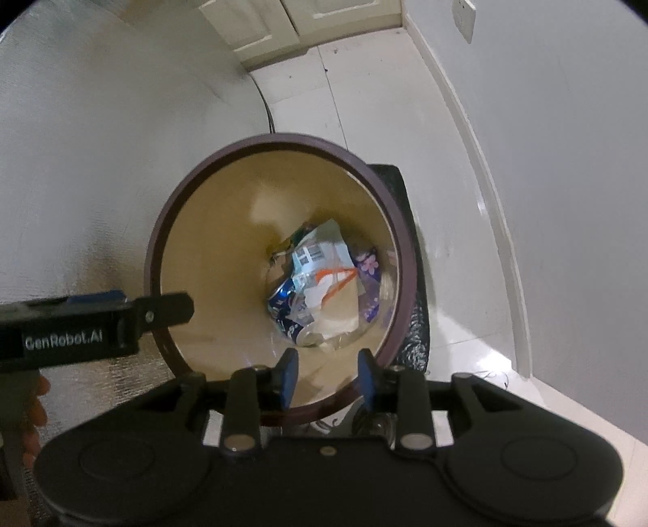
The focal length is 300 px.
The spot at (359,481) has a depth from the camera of 46 mm.
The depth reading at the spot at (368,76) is 754 mm.
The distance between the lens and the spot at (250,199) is 327 mm.
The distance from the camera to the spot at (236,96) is 623 mm.
